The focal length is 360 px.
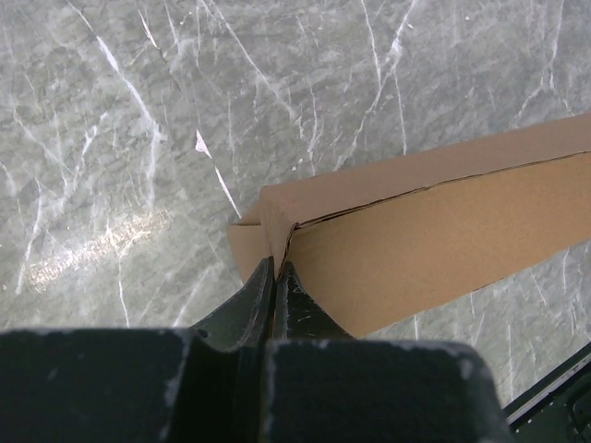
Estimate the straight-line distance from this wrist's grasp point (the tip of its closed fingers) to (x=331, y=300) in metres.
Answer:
0.030

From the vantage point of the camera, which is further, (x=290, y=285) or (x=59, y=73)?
(x=59, y=73)

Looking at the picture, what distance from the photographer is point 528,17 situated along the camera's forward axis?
432mm

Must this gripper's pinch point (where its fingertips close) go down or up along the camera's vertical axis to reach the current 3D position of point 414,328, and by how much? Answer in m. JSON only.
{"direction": "down", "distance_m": 0.096}

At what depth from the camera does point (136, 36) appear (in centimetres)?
31.8

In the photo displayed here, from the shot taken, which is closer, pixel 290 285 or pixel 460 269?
pixel 290 285

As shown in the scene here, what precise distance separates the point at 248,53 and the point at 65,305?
28.1 centimetres

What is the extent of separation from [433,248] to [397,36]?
310 mm

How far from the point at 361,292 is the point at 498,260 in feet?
0.230

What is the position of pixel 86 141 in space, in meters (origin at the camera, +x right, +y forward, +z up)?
(-0.179, 0.309, 0.071)

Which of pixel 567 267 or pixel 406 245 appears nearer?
pixel 406 245

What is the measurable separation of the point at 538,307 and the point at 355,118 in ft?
1.061

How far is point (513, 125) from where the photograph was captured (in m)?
0.427

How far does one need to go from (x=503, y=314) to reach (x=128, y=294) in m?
0.411

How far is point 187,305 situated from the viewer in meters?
0.331

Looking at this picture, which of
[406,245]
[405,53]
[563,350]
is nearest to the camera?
[406,245]

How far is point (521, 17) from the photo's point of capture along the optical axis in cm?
42.9

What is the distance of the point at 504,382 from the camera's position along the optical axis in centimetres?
42.6

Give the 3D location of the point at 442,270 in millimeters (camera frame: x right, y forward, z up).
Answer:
(69, 168, -22)

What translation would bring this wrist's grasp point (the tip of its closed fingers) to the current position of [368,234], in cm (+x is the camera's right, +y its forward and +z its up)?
(3.9, 1.1, 1.3)

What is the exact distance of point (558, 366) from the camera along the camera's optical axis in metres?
0.447

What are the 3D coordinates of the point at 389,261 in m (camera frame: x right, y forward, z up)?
(0.043, 0.163, -0.017)

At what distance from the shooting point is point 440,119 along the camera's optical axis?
400 millimetres

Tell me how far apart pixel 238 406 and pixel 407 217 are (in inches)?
4.87

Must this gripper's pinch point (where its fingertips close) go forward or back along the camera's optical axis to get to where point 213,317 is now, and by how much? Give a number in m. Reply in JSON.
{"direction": "back", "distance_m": 0.064}

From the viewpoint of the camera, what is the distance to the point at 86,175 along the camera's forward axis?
0.309 metres

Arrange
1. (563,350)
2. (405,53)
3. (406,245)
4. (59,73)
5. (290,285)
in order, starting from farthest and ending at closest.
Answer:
(563,350) → (405,53) → (59,73) → (406,245) → (290,285)
